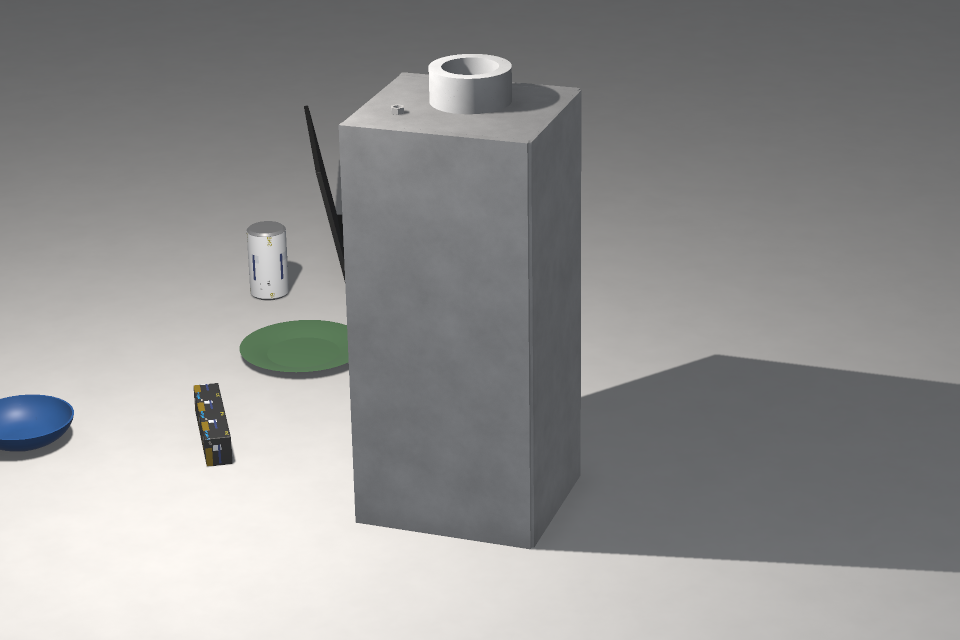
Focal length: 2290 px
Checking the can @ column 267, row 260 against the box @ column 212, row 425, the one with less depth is the box.
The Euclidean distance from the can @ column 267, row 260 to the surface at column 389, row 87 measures 0.84 m.
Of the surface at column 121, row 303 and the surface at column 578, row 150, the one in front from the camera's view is the surface at column 578, row 150.
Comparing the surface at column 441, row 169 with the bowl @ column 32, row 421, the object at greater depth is the bowl @ column 32, row 421.
